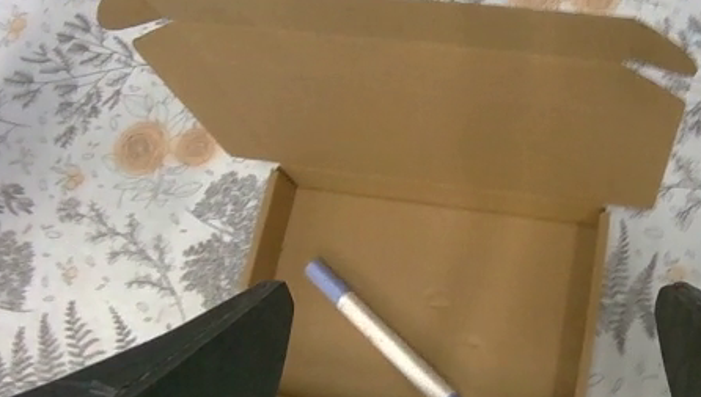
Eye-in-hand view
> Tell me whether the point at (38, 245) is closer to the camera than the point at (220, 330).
no
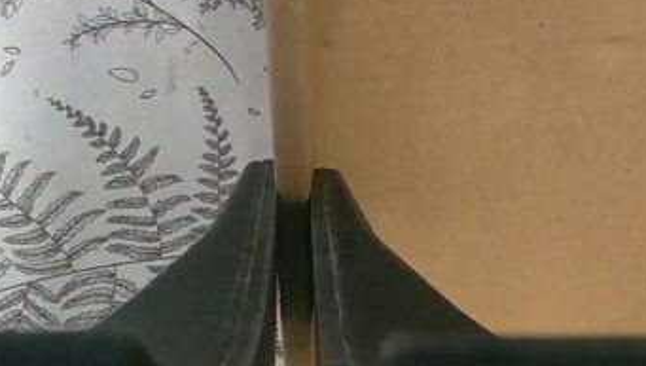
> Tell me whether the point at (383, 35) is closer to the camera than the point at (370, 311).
no
